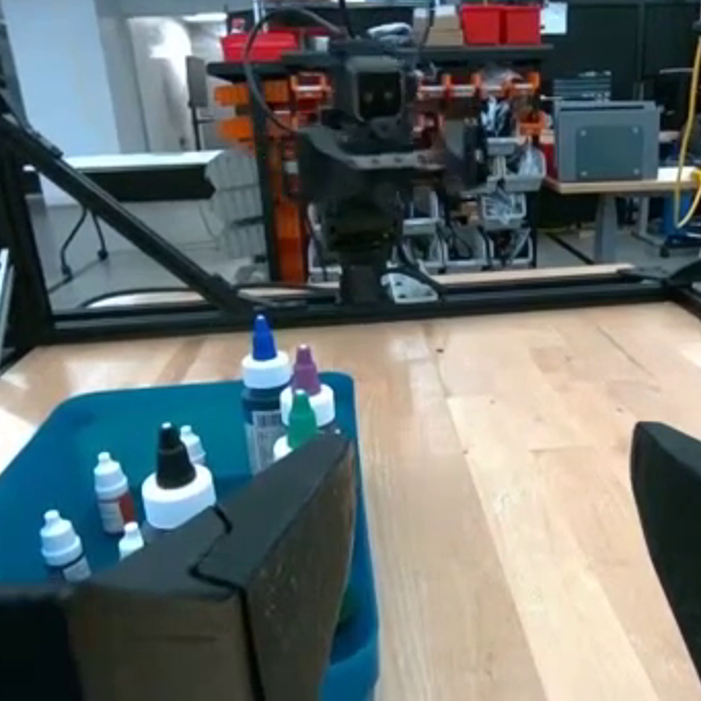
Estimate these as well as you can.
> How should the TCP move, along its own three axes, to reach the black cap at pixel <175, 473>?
Left 11.2 cm, then down 8.8 cm, then forward 13.0 cm
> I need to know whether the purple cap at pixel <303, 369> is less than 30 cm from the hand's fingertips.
Yep
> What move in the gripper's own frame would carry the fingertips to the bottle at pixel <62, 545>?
Left 19.5 cm, then down 15.9 cm, then forward 17.6 cm
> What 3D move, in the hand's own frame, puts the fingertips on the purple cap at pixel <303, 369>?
Left 7.5 cm, then down 7.9 cm, then forward 21.4 cm
